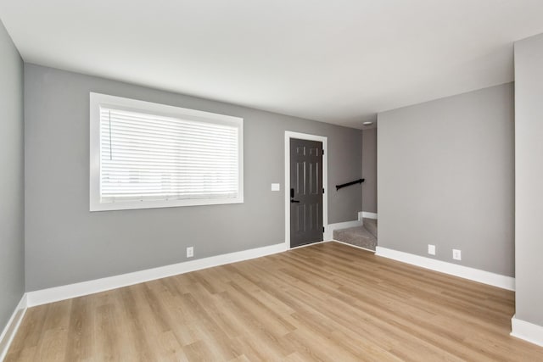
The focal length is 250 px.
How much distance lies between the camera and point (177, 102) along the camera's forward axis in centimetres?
341

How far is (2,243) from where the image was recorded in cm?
187

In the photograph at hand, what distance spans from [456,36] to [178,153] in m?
3.21

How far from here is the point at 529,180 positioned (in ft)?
6.76

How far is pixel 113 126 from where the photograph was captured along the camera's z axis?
296 centimetres

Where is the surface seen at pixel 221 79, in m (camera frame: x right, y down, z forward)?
(-0.58, -1.19, 2.93)

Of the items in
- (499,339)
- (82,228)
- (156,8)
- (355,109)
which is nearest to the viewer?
(156,8)

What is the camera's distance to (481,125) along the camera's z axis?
321 cm

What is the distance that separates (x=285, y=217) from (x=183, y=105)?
2.50 meters

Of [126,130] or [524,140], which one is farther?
[126,130]

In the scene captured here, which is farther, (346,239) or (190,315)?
(346,239)

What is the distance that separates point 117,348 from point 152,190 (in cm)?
177

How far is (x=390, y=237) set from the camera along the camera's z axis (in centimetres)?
416

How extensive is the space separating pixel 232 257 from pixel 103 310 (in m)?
1.76

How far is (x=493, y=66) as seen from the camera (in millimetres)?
2596

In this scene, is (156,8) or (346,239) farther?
(346,239)

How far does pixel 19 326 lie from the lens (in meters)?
2.19

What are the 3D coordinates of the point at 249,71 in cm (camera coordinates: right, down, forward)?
(-24, -119, 273)

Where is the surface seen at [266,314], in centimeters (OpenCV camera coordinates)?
(-4, 128, 239)

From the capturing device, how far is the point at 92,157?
9.21ft

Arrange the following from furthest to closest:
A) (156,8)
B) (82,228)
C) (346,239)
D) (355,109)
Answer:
1. (346,239)
2. (355,109)
3. (82,228)
4. (156,8)

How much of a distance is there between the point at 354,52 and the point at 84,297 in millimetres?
3760

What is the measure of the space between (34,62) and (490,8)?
3966 mm
